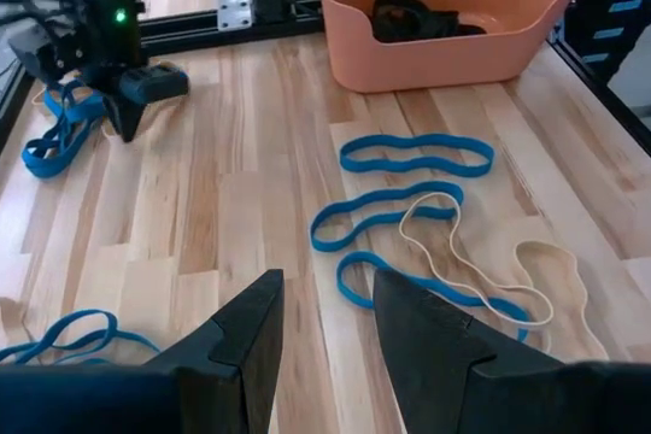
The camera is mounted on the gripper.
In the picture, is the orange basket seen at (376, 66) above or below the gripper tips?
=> In the picture, the orange basket seen at (376, 66) is above the gripper tips.
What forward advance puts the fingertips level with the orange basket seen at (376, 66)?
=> The forward offset of the orange basket from the gripper's fingertips along the approach axis is 37.8cm.
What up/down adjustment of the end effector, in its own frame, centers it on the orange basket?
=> The gripper's vertical error to the orange basket, expressed in its own frame, is 6.8cm up.
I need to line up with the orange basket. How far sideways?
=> With respect to the gripper tips, the lateral displacement of the orange basket is 7.8cm right.
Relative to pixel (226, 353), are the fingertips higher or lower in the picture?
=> The fingertips are higher in the picture.
